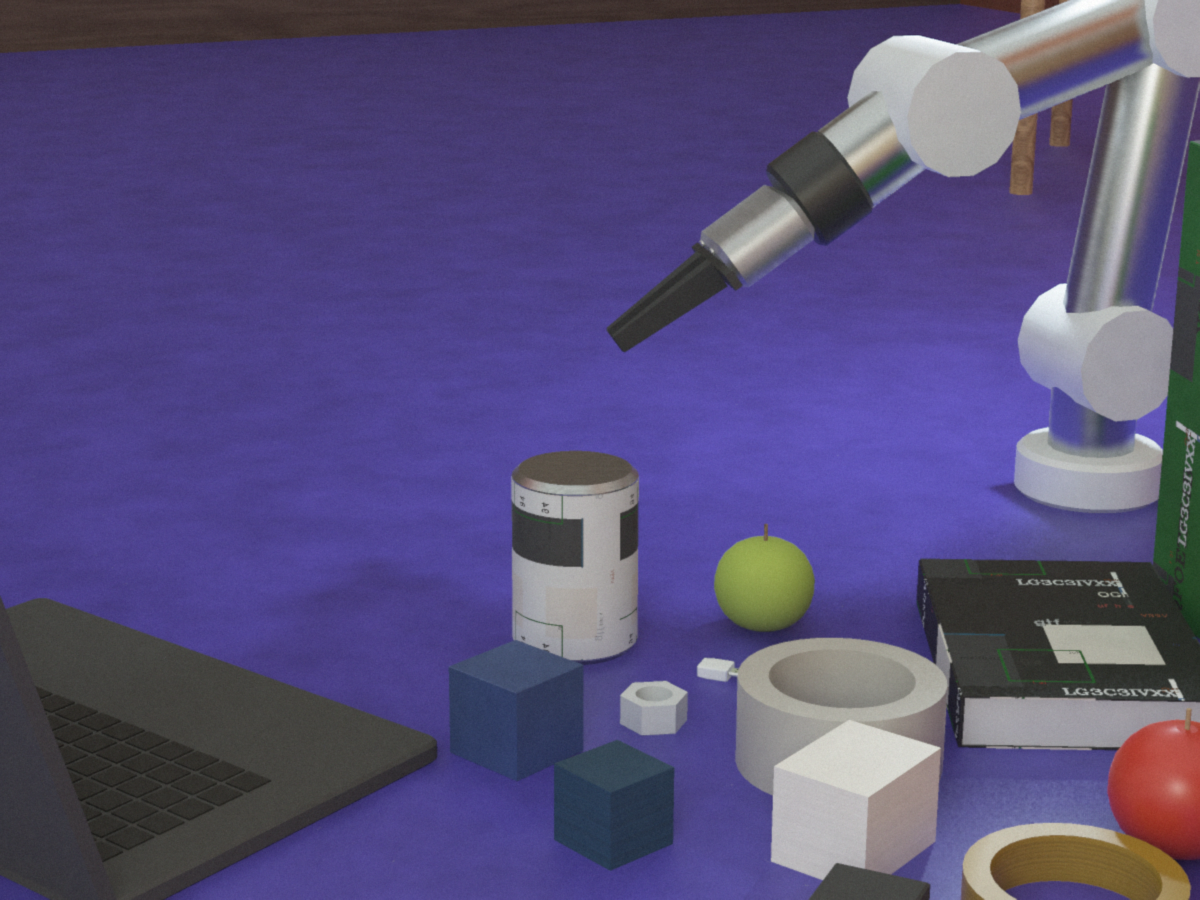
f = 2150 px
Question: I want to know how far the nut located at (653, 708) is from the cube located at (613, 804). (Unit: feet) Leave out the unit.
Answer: 0.5

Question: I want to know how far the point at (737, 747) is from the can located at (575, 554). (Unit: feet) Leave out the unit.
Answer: 0.5

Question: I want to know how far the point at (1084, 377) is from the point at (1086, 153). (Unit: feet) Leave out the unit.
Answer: 5.1

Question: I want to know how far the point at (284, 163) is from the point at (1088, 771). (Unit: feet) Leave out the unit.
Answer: 6.3

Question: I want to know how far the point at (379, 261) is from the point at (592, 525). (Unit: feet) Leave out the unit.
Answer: 3.6

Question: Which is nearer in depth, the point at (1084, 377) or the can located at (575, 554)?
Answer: can located at (575, 554)

